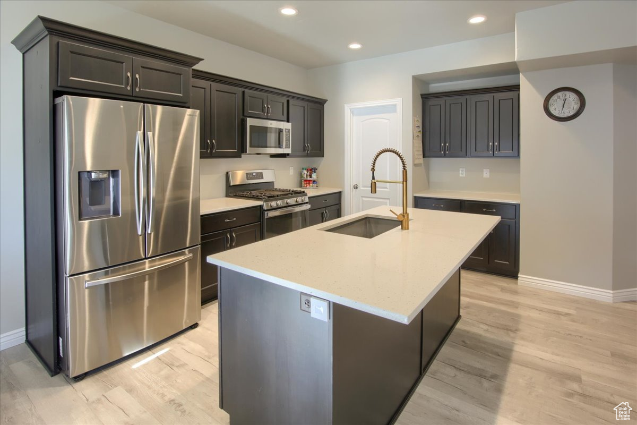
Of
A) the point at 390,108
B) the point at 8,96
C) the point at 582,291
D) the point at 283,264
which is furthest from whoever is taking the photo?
the point at 390,108

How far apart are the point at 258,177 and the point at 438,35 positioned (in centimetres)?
259

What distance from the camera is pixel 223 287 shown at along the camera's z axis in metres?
1.80

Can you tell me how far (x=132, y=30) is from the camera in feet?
10.7

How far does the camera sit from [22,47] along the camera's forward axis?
2.44 m

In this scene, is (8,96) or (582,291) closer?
(8,96)

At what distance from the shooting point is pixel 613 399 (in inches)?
82.4

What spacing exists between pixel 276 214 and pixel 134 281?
1.71 m

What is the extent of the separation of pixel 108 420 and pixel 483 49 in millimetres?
4612

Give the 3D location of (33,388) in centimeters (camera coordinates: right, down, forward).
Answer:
(-171, 105, 220)

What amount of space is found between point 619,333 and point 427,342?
1.73 metres

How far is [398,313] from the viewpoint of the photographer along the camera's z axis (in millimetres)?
1150

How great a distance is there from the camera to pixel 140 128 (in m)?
2.41

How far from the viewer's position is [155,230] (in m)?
2.56

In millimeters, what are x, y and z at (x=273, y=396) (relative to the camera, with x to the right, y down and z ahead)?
(-202, 816, 1632)

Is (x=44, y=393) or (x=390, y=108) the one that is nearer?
(x=44, y=393)

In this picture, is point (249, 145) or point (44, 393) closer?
point (44, 393)

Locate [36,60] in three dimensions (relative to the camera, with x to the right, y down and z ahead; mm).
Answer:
(-1749, -944, 2277)

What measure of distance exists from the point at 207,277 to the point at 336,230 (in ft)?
4.77

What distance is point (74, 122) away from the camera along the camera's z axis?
212cm

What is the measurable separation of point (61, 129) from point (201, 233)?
132 centimetres

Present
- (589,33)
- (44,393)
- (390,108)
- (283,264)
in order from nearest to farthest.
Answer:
(283,264), (44,393), (589,33), (390,108)

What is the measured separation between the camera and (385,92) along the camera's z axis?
4.75 m
